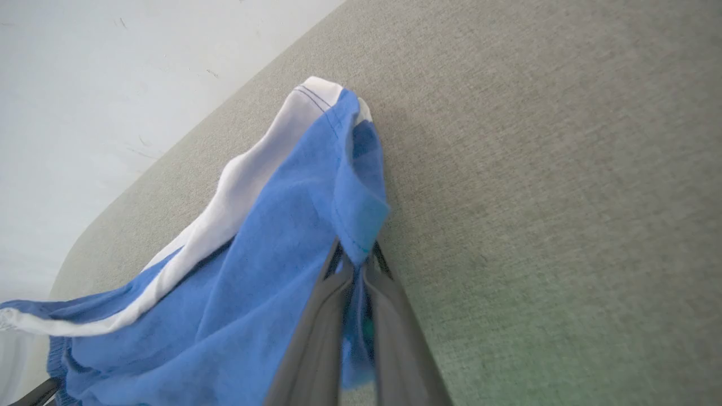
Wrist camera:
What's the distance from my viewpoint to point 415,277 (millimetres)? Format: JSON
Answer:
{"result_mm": 122}
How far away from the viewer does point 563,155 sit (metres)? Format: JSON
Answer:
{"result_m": 0.109}
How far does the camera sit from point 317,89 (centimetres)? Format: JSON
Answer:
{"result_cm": 16.2}
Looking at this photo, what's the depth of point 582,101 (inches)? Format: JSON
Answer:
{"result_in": 4.5}
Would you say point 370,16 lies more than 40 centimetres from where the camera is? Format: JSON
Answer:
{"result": false}
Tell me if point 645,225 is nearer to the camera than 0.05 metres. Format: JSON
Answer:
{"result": false}
